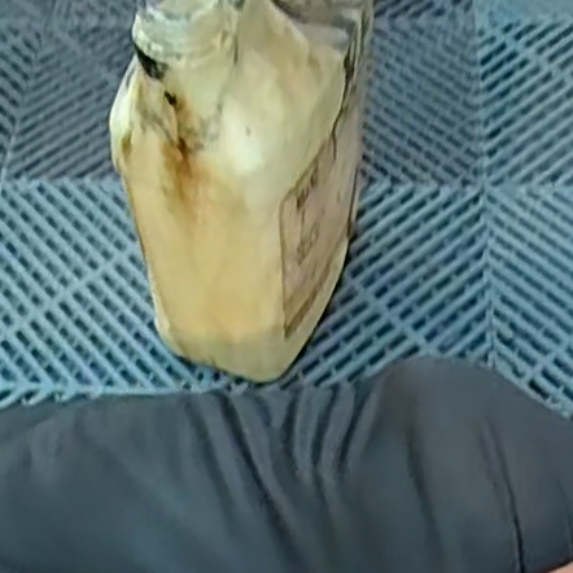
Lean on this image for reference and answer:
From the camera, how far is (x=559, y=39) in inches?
30.88

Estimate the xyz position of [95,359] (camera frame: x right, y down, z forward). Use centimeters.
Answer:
(-13.9, 5.3, 63.1)

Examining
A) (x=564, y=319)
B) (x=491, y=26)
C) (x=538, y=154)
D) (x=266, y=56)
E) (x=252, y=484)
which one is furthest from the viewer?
(x=491, y=26)

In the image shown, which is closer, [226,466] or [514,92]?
[226,466]

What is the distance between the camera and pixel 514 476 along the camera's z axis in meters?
0.35

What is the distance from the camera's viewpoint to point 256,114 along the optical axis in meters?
0.42

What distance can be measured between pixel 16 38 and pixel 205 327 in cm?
42.5

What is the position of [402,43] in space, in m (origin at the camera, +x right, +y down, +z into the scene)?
(0.100, -0.208, 0.792)

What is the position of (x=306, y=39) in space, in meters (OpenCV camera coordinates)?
(0.010, -0.125, 0.465)

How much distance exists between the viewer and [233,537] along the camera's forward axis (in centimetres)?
39.6

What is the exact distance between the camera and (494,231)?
0.67 m

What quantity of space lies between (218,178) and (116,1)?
479mm

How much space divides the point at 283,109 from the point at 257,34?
0.123 feet

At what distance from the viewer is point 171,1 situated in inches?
15.96

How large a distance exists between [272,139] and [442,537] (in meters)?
0.20

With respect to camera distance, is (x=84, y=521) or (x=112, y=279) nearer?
(x=84, y=521)

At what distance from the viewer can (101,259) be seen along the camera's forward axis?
67.7 centimetres

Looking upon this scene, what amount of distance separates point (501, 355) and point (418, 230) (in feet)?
0.40

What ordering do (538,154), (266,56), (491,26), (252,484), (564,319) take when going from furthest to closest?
(491,26) → (538,154) → (564,319) → (266,56) → (252,484)

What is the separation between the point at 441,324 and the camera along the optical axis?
2.080 ft

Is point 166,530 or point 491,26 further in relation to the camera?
point 491,26

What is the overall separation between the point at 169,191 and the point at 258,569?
0.653 ft

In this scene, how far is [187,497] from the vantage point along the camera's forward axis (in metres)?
0.41
